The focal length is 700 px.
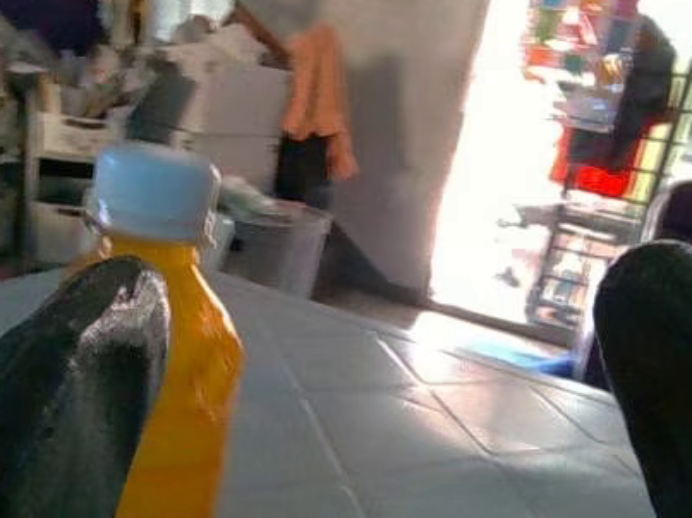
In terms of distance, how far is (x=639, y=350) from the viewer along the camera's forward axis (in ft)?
0.293

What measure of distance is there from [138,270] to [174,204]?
6.4cm

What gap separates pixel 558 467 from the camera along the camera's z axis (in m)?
0.480

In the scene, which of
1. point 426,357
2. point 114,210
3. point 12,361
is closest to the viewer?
point 12,361

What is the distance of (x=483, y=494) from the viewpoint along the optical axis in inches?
16.77

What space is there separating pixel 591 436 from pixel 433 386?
5.03 inches

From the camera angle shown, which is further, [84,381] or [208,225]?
[208,225]

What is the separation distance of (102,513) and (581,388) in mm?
612

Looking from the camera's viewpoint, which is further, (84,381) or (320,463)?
(320,463)

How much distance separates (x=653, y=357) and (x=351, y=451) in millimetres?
377

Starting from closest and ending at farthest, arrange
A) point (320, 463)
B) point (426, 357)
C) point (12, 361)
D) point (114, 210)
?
point (12, 361)
point (114, 210)
point (320, 463)
point (426, 357)

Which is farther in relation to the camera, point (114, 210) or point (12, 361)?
point (114, 210)

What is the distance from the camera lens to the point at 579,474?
18.72 inches

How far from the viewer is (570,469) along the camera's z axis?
0.481 m

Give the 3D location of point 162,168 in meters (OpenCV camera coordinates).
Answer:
(-0.040, -0.020, 0.150)

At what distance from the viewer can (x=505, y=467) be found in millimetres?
465

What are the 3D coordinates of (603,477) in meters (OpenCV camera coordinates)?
(0.178, 0.152, 0.480)

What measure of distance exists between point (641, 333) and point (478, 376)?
1.771 feet

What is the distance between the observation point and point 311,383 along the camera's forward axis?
0.532 meters

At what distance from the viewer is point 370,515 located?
38.2 cm

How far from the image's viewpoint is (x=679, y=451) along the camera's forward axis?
8.0 cm

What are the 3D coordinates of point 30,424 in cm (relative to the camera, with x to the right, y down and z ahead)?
(-2.9, 1.5, 6.2)

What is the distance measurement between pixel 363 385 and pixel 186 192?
1.352ft
